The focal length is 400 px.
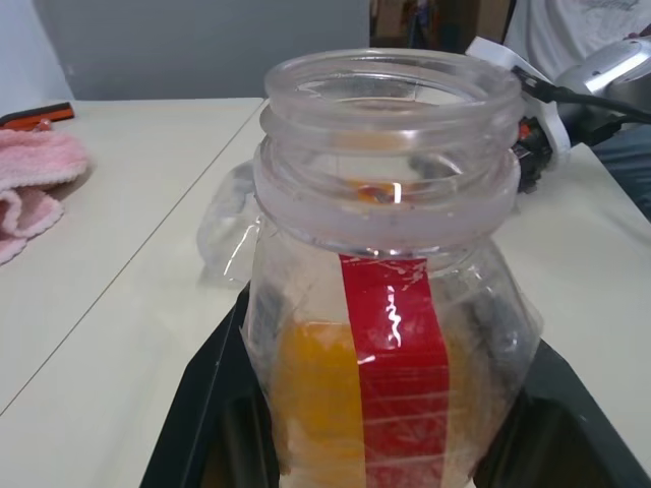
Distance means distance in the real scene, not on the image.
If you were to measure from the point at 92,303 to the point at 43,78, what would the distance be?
0.620m

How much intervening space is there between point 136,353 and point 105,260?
0.113 m

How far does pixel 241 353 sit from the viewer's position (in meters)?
0.066

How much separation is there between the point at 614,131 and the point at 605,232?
0.077 meters

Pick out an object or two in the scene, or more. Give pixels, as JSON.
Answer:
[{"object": "bottle", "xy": [391, 337]}]

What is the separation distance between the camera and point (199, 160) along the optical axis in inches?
18.08

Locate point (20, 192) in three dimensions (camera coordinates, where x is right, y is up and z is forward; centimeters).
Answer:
(-28.3, 4.8, 37.0)

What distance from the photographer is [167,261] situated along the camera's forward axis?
0.312 m

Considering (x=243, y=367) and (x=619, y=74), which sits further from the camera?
(x=619, y=74)

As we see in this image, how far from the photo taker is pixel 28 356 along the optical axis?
0.247m

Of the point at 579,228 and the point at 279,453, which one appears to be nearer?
the point at 279,453

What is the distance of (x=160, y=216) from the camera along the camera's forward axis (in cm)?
36.8

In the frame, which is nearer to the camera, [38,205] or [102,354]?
[102,354]

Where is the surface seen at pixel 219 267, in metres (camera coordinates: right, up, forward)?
(-0.077, -0.018, 0.294)

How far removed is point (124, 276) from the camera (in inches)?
11.94

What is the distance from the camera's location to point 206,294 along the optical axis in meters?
0.279

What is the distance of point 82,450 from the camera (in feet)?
0.646
